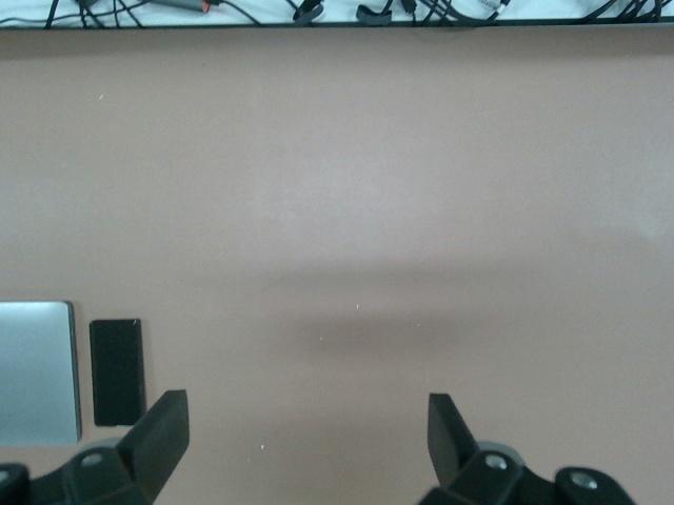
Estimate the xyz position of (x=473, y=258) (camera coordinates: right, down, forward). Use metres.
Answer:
(0.185, 0.006, 0.564)

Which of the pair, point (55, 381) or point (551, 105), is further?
point (55, 381)

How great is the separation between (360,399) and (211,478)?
25.2 cm

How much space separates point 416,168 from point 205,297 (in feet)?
1.133

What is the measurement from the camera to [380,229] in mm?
565

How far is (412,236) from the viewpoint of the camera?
1.852 feet

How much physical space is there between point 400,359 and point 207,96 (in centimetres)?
45.4

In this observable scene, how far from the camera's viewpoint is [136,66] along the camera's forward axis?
559 millimetres

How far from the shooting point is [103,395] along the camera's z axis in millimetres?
586

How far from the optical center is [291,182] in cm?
56.4

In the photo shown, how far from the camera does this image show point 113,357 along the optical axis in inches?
22.90

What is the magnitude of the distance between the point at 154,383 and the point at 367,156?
44.6 cm

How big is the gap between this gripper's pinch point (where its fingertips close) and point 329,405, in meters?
0.448

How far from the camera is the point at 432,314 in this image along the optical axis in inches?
22.46

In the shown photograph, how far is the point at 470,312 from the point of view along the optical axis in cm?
56.9

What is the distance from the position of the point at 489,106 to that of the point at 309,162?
0.256m

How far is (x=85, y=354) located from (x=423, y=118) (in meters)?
0.588

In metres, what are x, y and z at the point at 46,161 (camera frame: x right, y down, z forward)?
(-0.415, -0.131, 0.571)

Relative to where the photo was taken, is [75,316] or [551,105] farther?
[75,316]

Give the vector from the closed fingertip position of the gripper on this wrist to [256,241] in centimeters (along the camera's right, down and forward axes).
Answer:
(-10.6, -7.8, 40.7)

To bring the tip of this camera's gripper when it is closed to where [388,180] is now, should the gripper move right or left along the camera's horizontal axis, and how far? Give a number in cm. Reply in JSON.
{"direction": "right", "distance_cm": 7.7}

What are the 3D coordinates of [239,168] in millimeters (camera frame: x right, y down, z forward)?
(-139, -118, 565)

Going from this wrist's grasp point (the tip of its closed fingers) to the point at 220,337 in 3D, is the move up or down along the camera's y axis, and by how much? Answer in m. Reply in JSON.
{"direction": "down", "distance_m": 0.059}

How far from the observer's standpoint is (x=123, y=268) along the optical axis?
579 millimetres
